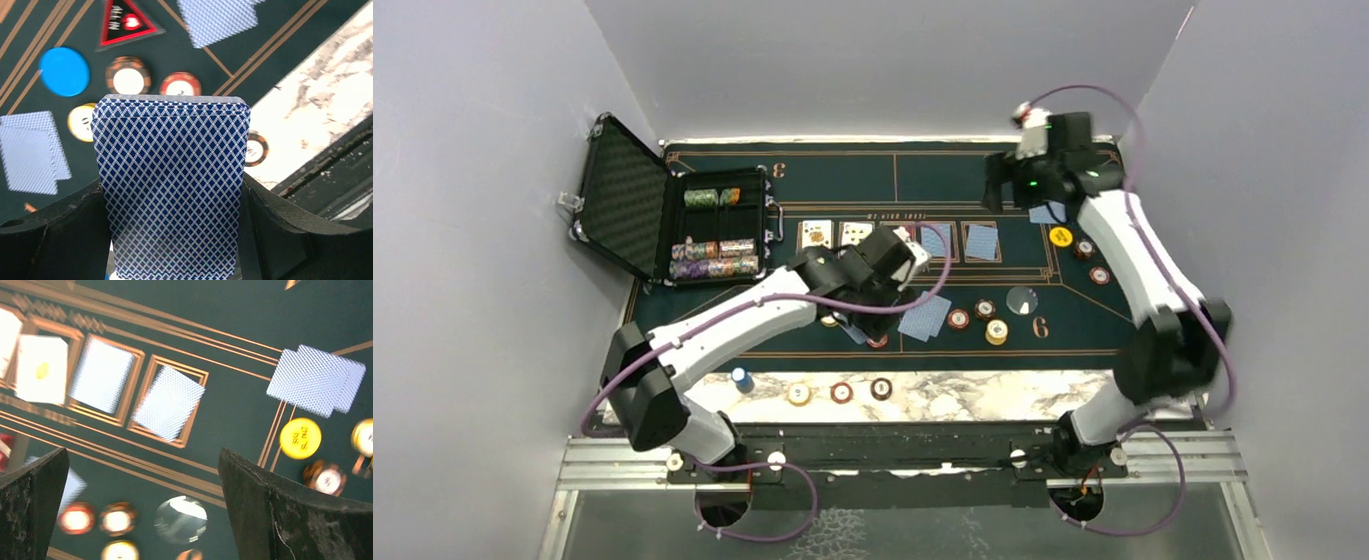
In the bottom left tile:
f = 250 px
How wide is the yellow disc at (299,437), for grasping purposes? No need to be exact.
2 inches
